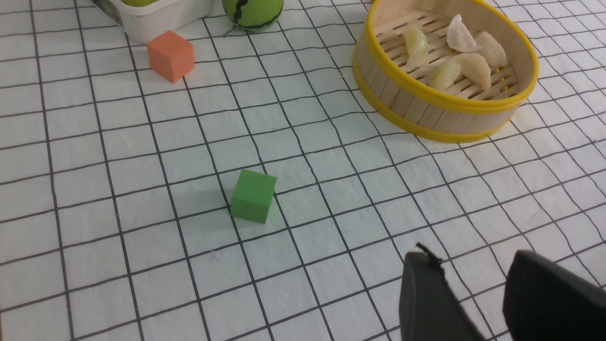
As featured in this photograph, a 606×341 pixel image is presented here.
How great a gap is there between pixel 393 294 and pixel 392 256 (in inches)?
1.55

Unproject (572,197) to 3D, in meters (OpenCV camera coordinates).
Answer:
(0.324, 0.026, 0.523)

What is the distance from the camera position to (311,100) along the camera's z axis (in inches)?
21.03

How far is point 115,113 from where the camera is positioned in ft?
1.514

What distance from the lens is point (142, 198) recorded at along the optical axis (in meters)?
0.410

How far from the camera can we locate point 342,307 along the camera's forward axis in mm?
384

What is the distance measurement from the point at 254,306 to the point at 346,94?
0.300m

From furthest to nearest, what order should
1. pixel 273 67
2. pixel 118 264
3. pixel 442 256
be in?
pixel 273 67 → pixel 442 256 → pixel 118 264

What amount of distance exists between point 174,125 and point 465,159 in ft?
1.133

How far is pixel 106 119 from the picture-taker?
455mm

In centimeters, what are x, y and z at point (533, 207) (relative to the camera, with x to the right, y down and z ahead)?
(26.5, 3.6, 50.1)

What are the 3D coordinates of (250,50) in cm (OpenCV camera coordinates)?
(-7.4, -16.6, 56.5)

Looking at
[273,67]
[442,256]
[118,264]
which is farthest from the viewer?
[273,67]

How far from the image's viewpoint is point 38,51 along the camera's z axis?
49.1 cm

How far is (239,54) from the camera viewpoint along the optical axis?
558mm

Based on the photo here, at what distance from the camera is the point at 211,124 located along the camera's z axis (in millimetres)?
480

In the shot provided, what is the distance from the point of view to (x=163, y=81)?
50.1 centimetres

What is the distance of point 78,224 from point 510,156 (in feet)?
1.619

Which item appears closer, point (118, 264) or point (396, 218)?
point (118, 264)

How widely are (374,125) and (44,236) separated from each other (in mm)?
366

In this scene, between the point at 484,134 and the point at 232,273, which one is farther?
the point at 484,134

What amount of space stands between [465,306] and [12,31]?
1.914 feet

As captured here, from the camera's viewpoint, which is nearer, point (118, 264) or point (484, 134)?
point (118, 264)
